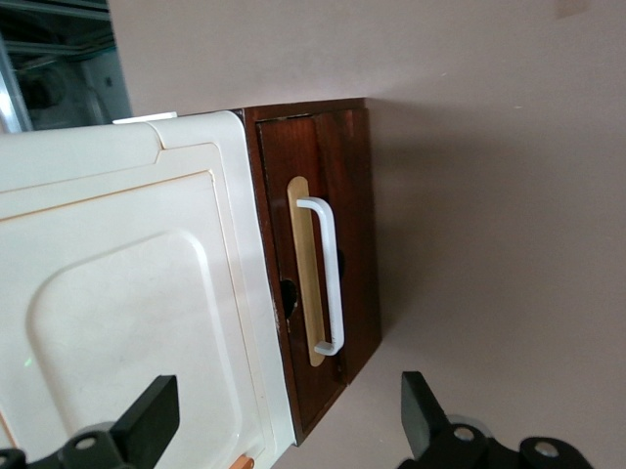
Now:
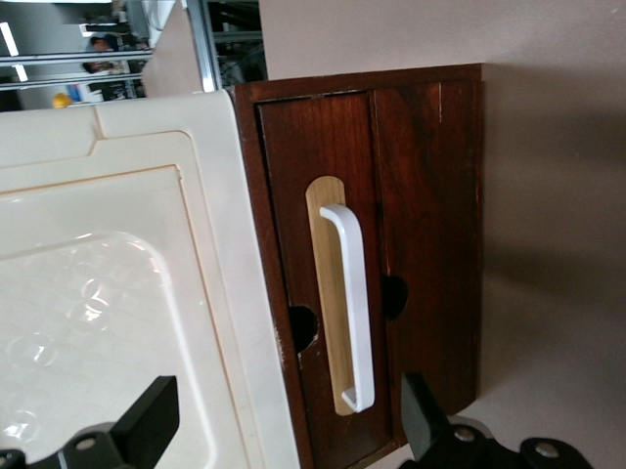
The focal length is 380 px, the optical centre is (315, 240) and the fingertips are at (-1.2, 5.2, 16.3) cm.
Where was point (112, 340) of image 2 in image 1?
[169, 327]
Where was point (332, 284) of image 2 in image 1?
[305, 259]
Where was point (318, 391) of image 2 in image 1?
[299, 349]
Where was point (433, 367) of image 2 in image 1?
[360, 318]
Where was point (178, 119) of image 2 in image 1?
[211, 134]
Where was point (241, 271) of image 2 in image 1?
[251, 254]
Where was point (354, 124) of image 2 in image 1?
[309, 138]
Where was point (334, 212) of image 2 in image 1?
[313, 201]
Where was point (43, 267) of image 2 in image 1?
[119, 265]
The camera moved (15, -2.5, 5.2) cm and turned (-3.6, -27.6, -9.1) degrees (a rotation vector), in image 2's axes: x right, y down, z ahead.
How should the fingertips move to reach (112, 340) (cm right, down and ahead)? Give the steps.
Match in image 1: (169, 327)
Lens distortion: small
Corrected for the turn = (169, 327) rotated by (3.6, 27.6, 9.1) degrees = (350, 289)
Disparity in x = 350 − 112 = 238 px
Pixels from centre = 350 − 315 = 35 px
Depth = (focal length × move right − pixels from centre × move ahead) ÷ disparity = (380 × 15 − 35 × 5.2) ÷ 238 = (5700 − 182) ÷ 238 = 5518 ÷ 238 = 23.2 cm
Right of the camera = (x − centre x) × depth ÷ focal length = (112 − 315) × 23.2 ÷ 380 = -12.4 cm
Down from the camera = (y − centre y) × depth ÷ focal length = (340 − 240) × 23.2 ÷ 380 = 6.1 cm
From the fingertips = (right, down, depth) − fingertips = (-12.4, 6.1, 23.2) − (-1.2, 5.2, 16.3) = (-11.2, 0.9, 6.9) cm
Between the fingers? no
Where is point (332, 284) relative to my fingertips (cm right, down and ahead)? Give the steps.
Match in image 1: (305, 259)
Lens distortion: small
Corrected for the turn = (305, 259) rotated by (3.6, 27.6, 9.1) degrees = (499, 249)
Disparity in x = 499 − 332 = 167 px
Pixels from centre = 499 − 315 = 184 px
Depth = (focal length × move right − pixels from centre × move ahead) ÷ disparity = (380 × 15 − 184 × 5.2) ÷ 167 = (5700 − 956.8) ÷ 167 = 4743.2 ÷ 167 = 28.4 cm
Right of the camera = (x − centre x) × depth ÷ focal length = (332 − 315) × 28.4 ÷ 380 = 1.3 cm
Down from the camera = (y − centre y) × depth ÷ focal length = (284 − 240) × 28.4 ÷ 380 = 3.3 cm
From the fingertips = (right, down, depth) − fingertips = (1.3, 3.3, 28.4) − (-1.2, 5.2, 16.3) = (2.5, -1.9, 12.1) cm
Between the fingers? no
